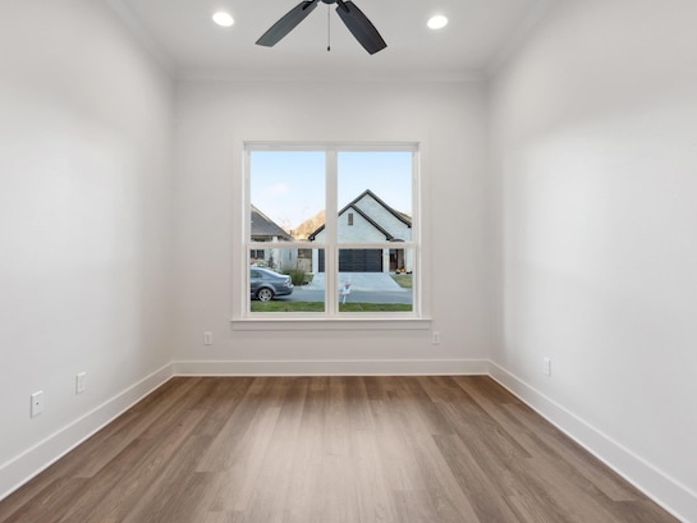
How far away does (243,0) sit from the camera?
255cm

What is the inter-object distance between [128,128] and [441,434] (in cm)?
310

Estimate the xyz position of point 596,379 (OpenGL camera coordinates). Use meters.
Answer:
(1.43, -0.68, -2.15)

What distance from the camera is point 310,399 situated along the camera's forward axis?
9.59 feet

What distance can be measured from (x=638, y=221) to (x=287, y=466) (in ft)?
7.20

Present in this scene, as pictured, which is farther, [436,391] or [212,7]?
[436,391]

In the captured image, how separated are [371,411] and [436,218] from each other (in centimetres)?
188

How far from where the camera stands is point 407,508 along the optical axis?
1.65 meters

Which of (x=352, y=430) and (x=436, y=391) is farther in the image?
(x=436, y=391)

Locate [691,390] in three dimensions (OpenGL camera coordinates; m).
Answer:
(1.45, -0.55, -1.58)

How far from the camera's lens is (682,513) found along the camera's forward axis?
1.61 m

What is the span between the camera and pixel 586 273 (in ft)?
7.31

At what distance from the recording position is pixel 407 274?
3.75m

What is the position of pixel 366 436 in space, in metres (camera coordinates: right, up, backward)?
(0.11, -1.09, -2.32)

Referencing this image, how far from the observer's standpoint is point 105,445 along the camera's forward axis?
7.22ft

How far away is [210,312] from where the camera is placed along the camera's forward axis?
350 centimetres

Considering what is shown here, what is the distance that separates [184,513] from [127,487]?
410mm

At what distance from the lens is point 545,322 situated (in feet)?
8.73

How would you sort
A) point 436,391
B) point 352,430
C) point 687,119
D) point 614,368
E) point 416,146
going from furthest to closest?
point 416,146 → point 436,391 → point 352,430 → point 614,368 → point 687,119

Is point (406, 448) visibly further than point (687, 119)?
Yes

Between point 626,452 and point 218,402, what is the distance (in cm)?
262

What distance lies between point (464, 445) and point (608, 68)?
2.30 meters

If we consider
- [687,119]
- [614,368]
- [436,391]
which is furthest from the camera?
[436,391]
